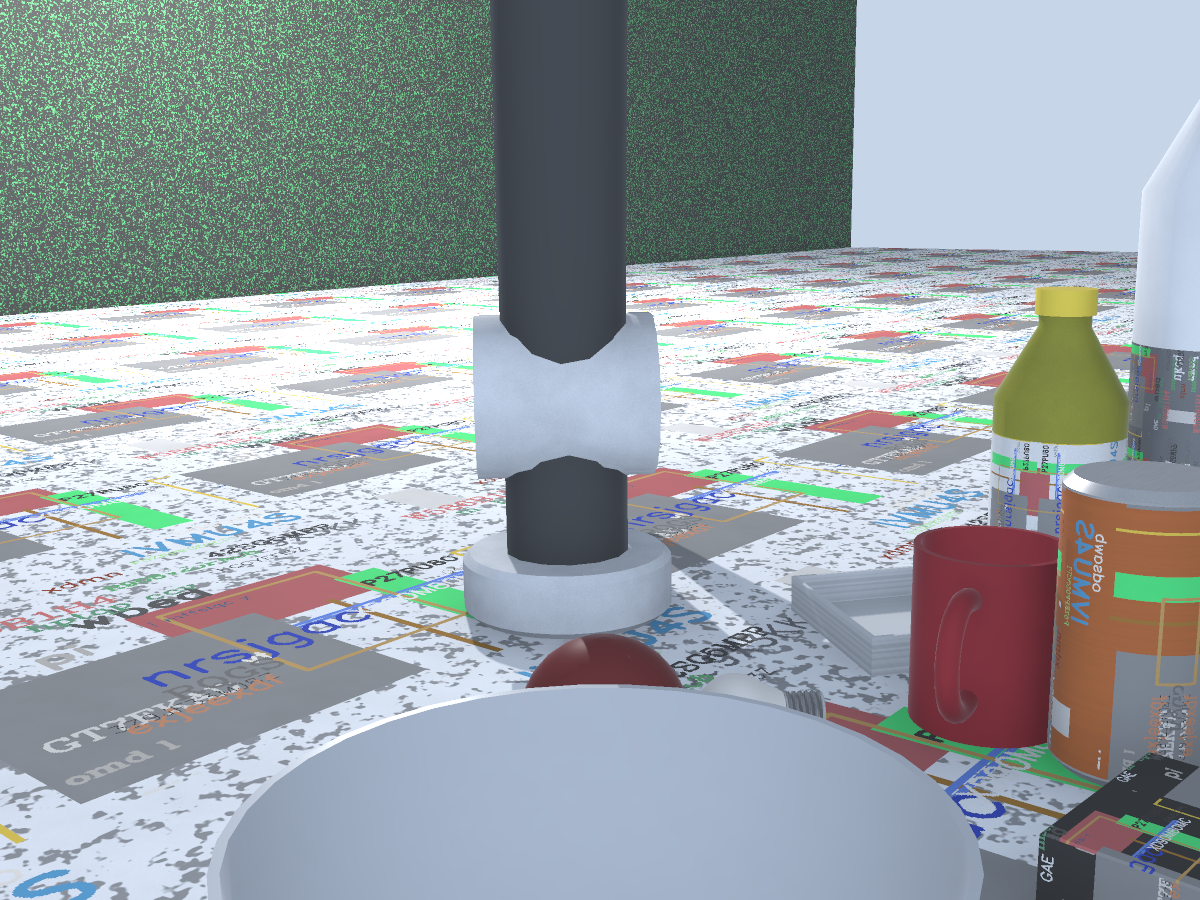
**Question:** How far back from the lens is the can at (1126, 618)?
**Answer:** 488 mm

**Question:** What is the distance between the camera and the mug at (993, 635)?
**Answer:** 536 mm

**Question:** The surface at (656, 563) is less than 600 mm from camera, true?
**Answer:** no

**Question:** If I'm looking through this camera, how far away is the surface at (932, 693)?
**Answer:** 557 mm

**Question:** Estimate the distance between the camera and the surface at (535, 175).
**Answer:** 643 mm

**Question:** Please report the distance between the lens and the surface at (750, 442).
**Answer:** 1221 mm

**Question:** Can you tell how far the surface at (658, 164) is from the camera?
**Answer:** 4392 mm

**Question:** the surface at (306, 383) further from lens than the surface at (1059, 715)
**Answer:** yes

